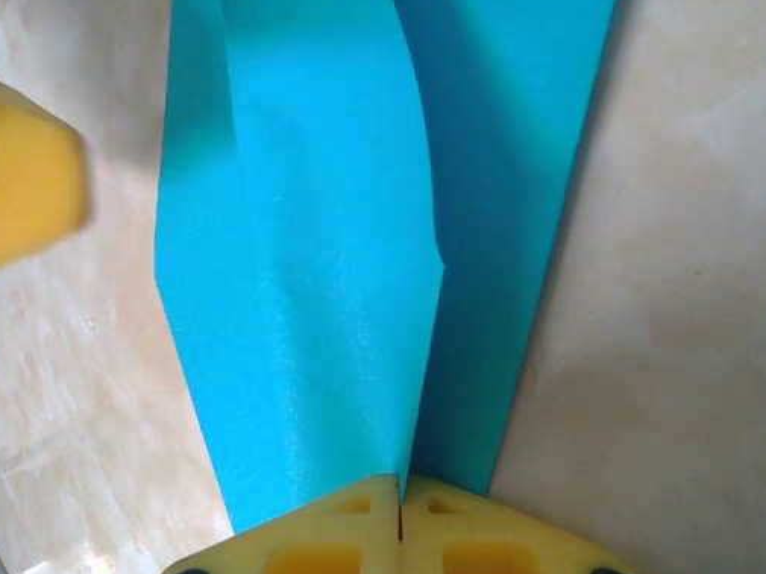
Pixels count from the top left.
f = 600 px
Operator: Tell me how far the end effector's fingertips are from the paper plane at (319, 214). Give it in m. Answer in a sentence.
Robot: The Euclidean distance from the gripper fingertips to the paper plane at (319, 214) is 0.047 metres.
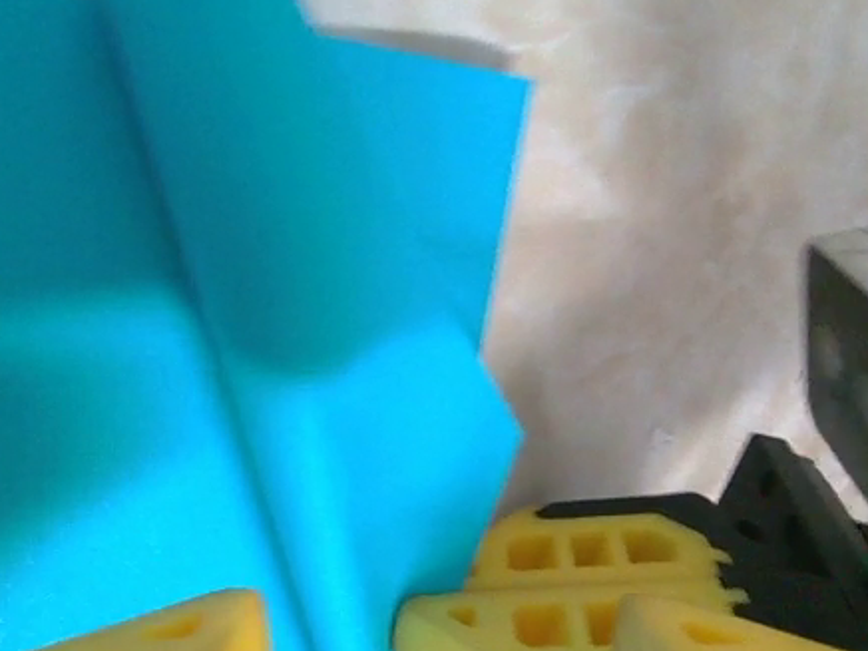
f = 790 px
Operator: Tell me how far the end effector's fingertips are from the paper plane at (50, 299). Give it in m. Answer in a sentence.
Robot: The Euclidean distance from the gripper fingertips to the paper plane at (50, 299) is 0.061 metres.
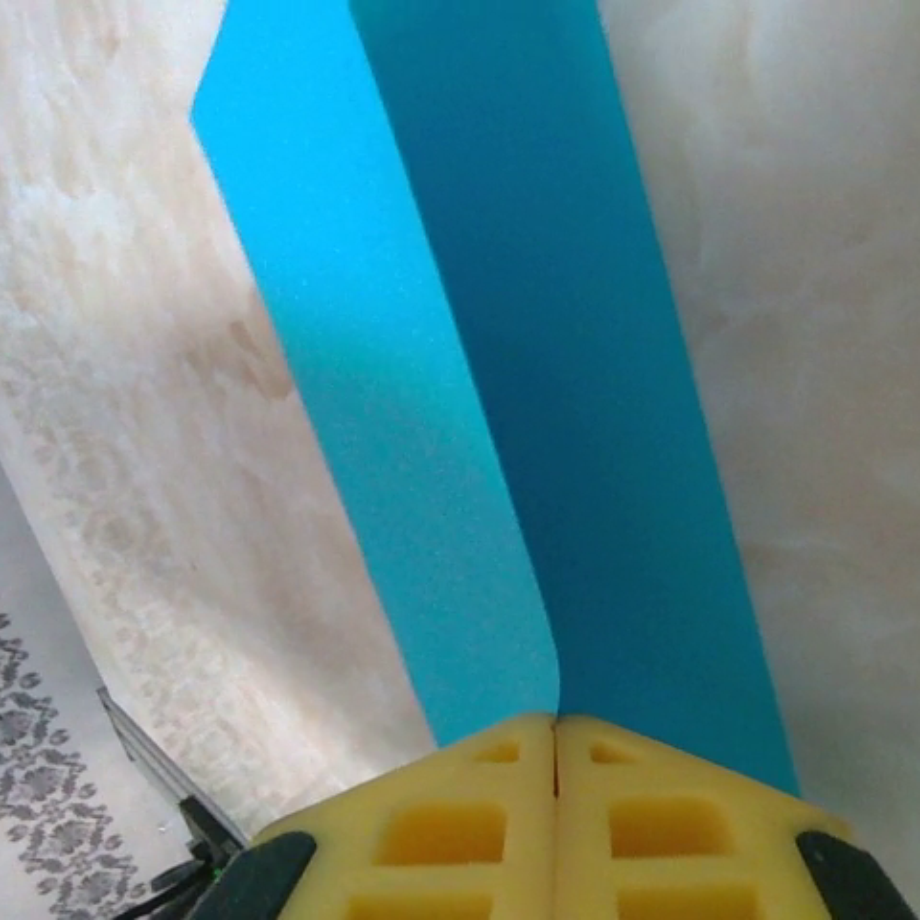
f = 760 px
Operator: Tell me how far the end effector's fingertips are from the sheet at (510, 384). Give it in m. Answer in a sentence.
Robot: The Euclidean distance from the gripper fingertips to the sheet at (510, 384) is 0.046 metres.
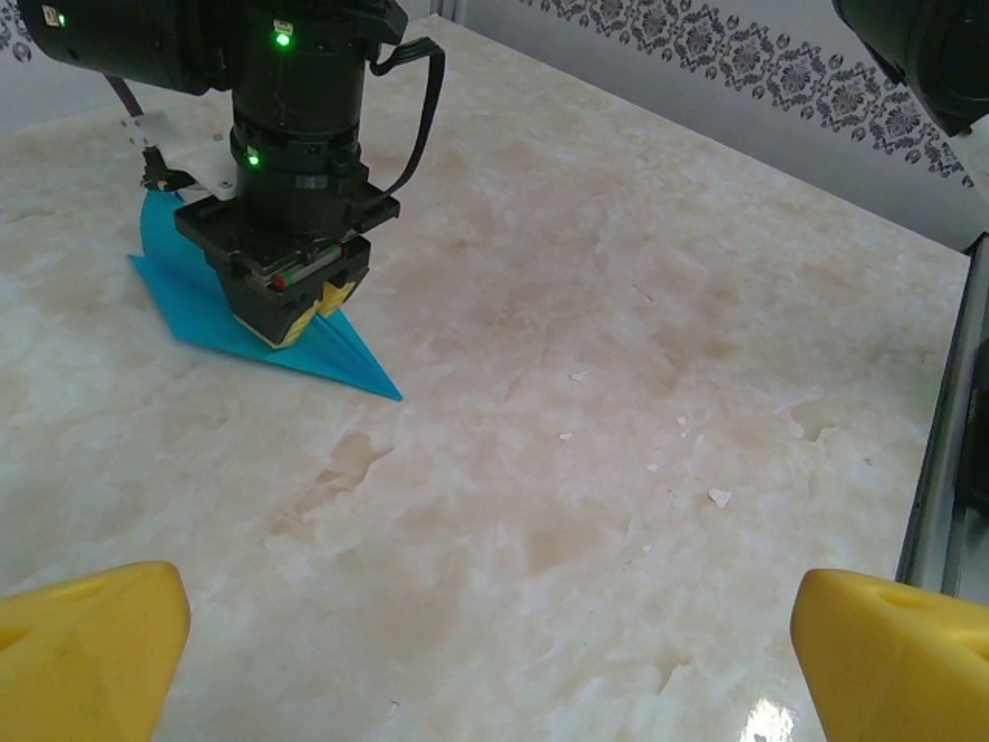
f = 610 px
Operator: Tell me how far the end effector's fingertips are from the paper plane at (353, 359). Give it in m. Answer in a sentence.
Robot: The Euclidean distance from the gripper fingertips to the paper plane at (353, 359) is 0.287 metres.
